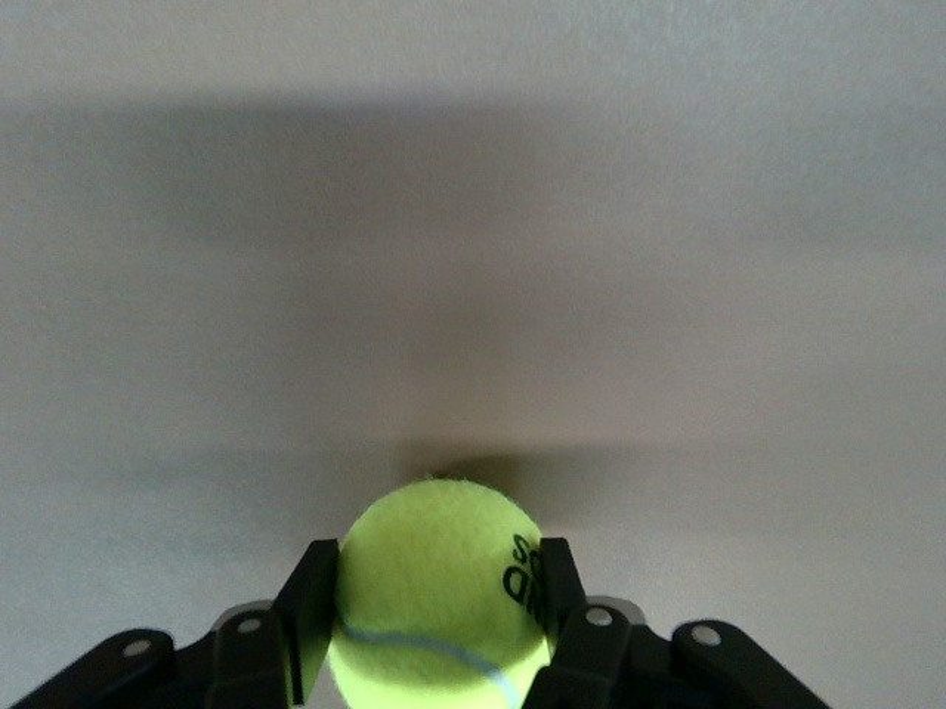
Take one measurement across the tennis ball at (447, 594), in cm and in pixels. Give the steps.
Physical span ≈ 4.8 cm
Edge pixels: (336, 594), (540, 594)
Span in the image = 540 - 336 = 204 px
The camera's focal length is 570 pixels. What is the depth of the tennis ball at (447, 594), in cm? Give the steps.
Depth = focal length * physical span / span in the image = 570 * 4.8 / 204 = 13.4 cm
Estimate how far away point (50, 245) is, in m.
0.147
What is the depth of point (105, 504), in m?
0.185
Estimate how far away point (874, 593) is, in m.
0.197
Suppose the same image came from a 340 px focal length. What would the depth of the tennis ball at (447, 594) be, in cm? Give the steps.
Depth = focal length * physical span / span in the image = 340 * 4.8 / 204 = 8.0 cm
